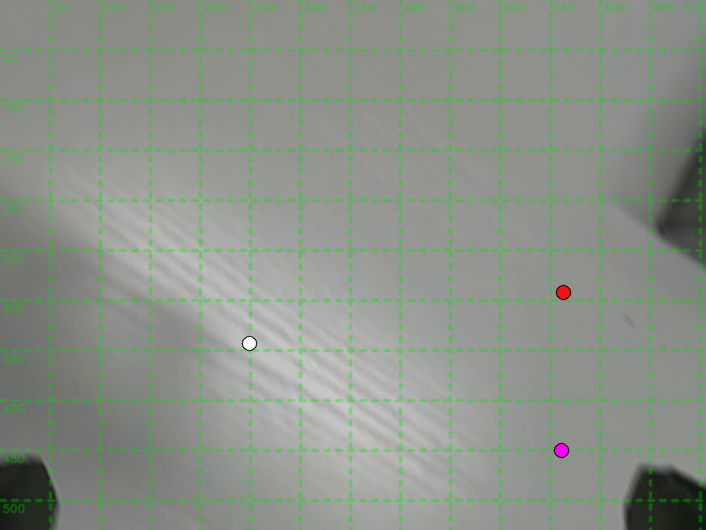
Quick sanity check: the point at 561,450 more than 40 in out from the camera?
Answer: No.
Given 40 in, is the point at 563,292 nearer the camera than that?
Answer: Yes.
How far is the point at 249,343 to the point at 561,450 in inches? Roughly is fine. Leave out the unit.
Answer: 6
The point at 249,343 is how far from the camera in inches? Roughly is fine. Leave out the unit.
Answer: 15
